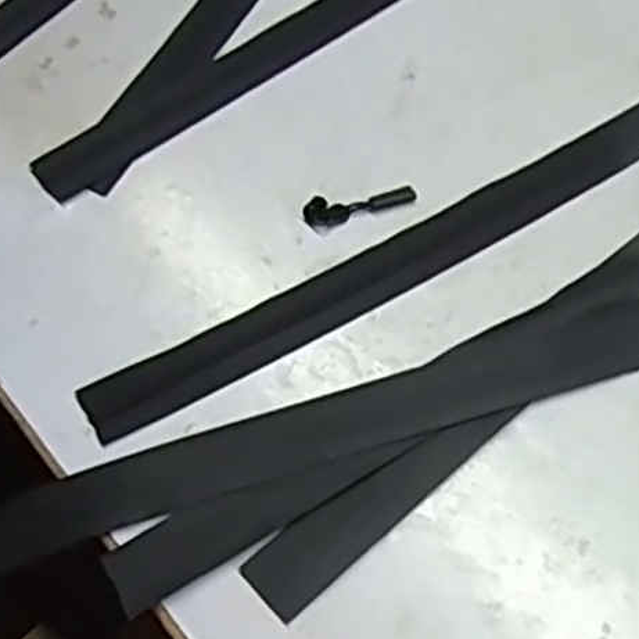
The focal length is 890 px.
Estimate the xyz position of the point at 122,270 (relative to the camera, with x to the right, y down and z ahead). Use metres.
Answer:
(-0.096, -0.024, 0.443)

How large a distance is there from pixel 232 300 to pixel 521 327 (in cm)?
14.1

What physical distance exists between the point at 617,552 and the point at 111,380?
0.238m

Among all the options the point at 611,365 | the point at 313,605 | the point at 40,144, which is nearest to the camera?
the point at 313,605

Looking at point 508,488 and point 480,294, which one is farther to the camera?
point 480,294

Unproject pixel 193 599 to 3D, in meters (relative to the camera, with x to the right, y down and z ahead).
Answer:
(-0.051, 0.115, 0.367)

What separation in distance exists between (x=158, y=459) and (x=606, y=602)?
0.661 ft

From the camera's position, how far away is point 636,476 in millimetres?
392

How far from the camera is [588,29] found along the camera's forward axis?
52.2 cm

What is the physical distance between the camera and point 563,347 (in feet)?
1.380

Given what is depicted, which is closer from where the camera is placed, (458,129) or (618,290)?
(618,290)

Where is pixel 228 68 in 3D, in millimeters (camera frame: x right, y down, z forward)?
(-51, -141, 506)

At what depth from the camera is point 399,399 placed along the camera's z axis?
1.334 ft

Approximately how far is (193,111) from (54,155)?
0.252 feet

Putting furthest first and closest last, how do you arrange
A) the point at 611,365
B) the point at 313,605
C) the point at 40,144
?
the point at 40,144 > the point at 611,365 > the point at 313,605

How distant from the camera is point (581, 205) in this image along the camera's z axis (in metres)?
0.460

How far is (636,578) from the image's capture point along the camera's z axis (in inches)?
14.61

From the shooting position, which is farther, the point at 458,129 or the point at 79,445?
the point at 458,129

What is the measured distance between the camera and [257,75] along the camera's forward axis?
50.5 cm

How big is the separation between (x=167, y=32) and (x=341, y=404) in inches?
9.90

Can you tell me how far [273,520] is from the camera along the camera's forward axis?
0.383 meters

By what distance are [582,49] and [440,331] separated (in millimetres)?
211

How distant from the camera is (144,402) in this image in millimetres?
410
